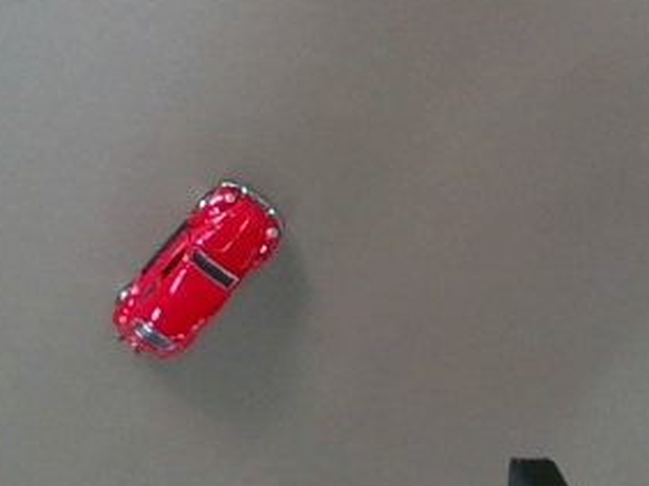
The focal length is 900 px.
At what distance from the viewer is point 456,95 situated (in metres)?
0.497

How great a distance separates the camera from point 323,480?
22.35 inches

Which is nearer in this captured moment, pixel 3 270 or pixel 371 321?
pixel 3 270

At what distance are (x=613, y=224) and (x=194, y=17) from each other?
10.78 inches

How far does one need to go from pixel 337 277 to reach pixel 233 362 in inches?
3.13

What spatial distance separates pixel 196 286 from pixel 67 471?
158mm

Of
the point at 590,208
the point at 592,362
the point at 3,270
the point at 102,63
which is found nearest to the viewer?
the point at 102,63

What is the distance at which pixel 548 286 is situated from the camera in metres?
0.544

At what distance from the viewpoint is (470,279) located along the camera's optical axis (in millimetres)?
536

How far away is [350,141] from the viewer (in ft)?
1.633

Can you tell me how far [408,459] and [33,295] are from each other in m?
0.248

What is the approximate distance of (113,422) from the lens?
0.536 metres

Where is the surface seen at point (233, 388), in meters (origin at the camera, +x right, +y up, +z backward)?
(-0.054, -0.084, -0.540)

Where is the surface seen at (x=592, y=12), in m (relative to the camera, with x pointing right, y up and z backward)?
(0.150, 0.129, -0.491)

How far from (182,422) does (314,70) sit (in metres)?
0.224

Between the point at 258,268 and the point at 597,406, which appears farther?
the point at 597,406

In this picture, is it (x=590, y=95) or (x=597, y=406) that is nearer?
(x=590, y=95)

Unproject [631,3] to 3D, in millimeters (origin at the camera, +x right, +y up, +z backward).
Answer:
(173, 135, -492)

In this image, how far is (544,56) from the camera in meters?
0.496

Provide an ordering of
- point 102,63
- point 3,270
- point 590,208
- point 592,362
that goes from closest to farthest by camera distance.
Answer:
point 102,63
point 3,270
point 590,208
point 592,362

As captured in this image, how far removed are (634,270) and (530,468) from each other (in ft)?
1.406

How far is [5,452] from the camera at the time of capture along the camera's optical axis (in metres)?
0.532

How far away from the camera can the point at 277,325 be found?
0.531 metres
